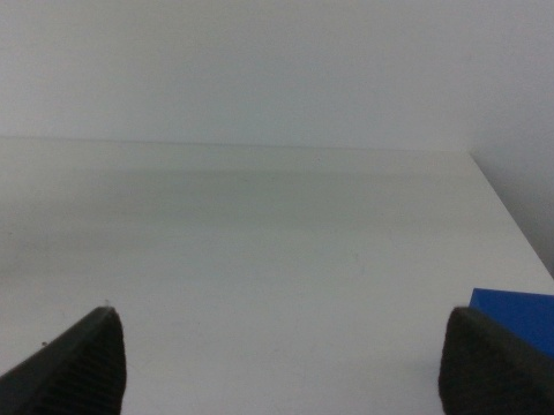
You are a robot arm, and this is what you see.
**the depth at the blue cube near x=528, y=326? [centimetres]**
28.7 centimetres.

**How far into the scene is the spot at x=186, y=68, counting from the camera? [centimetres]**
60.0 centimetres.

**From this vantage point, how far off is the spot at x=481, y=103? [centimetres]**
61.1 centimetres.

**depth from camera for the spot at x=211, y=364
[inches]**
13.3 inches.

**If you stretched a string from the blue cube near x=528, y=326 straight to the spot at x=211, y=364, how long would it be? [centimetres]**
18.7 centimetres.

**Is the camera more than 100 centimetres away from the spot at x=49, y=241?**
No.

